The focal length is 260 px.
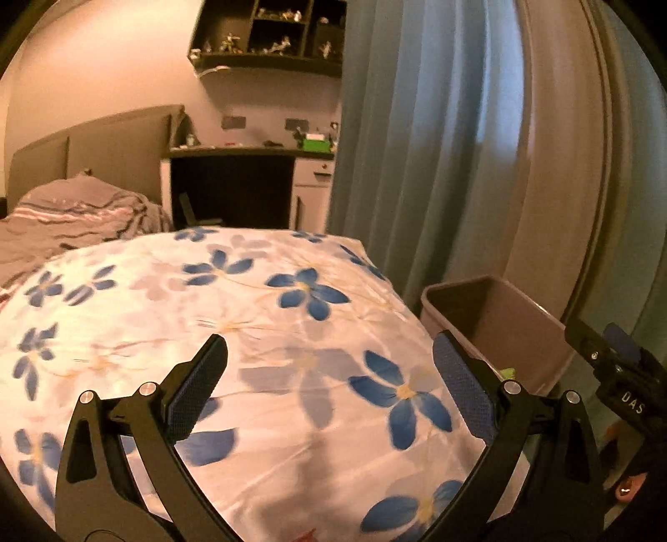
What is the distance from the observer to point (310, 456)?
13.7 centimetres

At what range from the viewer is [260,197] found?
1.452 meters

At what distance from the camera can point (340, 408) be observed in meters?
0.176

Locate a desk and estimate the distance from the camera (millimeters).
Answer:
[249, 151], 1153 millimeters

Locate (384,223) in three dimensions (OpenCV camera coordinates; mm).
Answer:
(197, -157, 910)

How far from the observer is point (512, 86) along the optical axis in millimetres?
377

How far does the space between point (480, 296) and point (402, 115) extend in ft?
2.131

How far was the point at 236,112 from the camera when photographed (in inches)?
57.37

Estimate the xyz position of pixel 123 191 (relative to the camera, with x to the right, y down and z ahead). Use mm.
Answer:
(-1207, -432, 1065)

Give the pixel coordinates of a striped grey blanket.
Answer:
(70, 208)

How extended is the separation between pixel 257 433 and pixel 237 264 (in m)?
0.250

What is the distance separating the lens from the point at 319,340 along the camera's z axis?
0.238 meters

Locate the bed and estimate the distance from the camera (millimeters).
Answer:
[249,316], 246 millimeters

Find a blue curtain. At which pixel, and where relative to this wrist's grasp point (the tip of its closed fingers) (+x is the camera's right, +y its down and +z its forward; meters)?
[417, 146], offset (0.268, -0.407, 0.563)

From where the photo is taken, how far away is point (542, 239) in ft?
1.255

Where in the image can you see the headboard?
(96, 146)

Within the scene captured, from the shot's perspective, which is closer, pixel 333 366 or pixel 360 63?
pixel 333 366

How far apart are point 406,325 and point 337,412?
0.164 m

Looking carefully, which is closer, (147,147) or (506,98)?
(506,98)

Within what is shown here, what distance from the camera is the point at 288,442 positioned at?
14.3 centimetres

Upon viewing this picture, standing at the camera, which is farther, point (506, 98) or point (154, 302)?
point (506, 98)

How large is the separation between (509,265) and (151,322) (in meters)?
0.657
